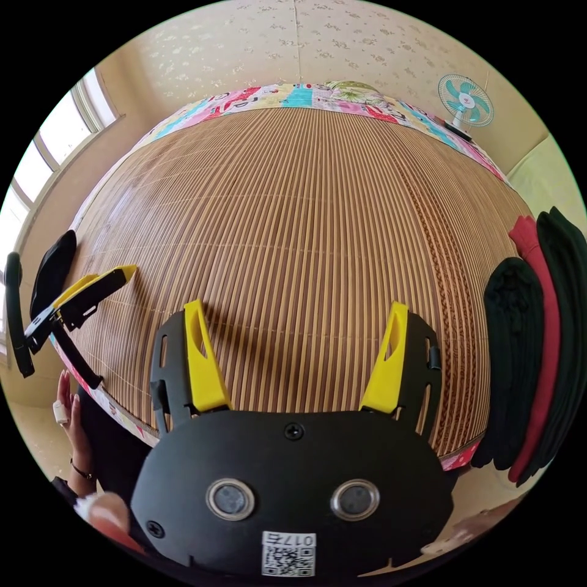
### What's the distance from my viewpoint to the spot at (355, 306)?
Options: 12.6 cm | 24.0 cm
12.6 cm

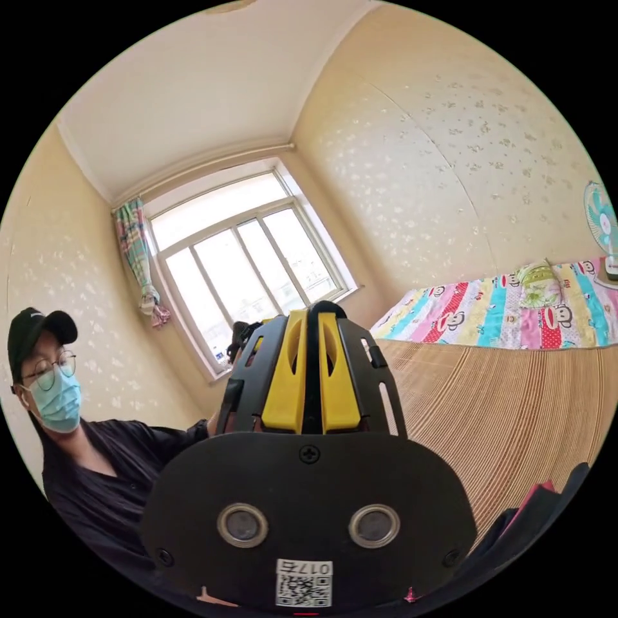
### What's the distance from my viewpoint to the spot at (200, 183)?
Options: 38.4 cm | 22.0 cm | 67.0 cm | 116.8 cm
116.8 cm

